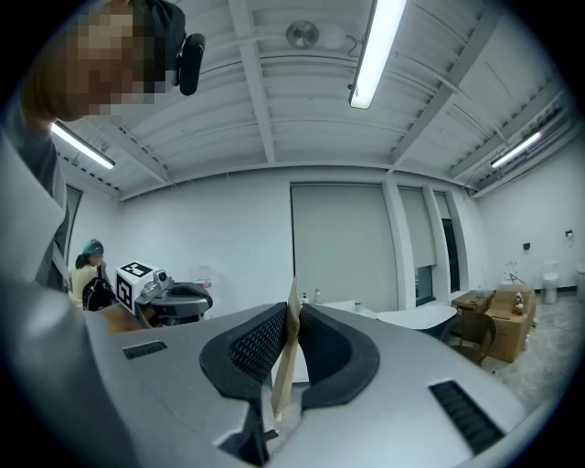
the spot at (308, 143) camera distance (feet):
5.2
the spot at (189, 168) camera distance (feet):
5.6
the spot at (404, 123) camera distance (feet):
3.8
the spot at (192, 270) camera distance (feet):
4.4
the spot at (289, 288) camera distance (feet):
5.1
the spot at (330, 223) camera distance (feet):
6.1
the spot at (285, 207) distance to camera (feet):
5.7
